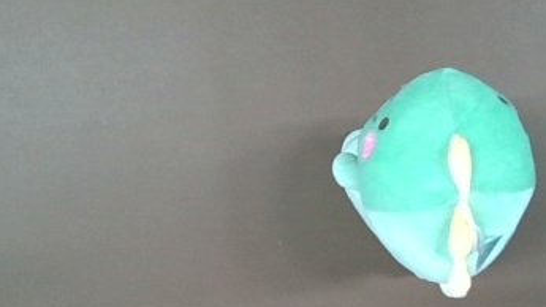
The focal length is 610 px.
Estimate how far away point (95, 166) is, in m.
0.525
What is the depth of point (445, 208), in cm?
33.4
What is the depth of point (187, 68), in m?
0.506
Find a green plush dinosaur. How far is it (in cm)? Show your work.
Position in the image: (437, 170)
Edges: (382, 239), (514, 107)
Span in pixels = sqrt((514 - 382)**2 + (239 - 107)**2) = 187 px
Real span ~ 10.7 cm
Depth = focal length * real span / span in pixels = 610 * 10.7 / 187 = 34.9 cm
